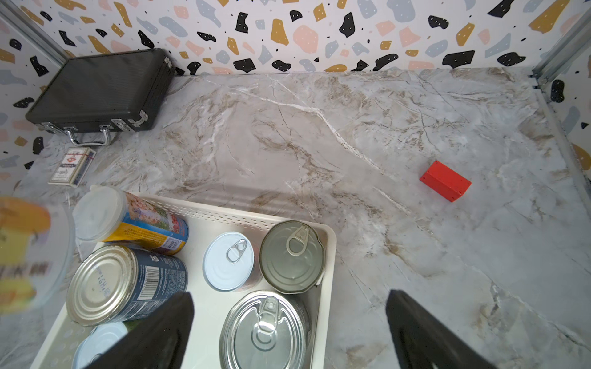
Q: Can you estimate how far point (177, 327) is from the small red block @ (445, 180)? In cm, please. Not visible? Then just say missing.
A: ~37.8 cm
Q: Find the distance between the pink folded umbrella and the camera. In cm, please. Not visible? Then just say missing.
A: missing
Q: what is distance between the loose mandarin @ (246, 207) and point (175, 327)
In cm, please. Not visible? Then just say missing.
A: missing
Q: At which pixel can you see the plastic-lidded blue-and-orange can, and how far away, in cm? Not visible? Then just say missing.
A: (128, 220), 26.0 cm
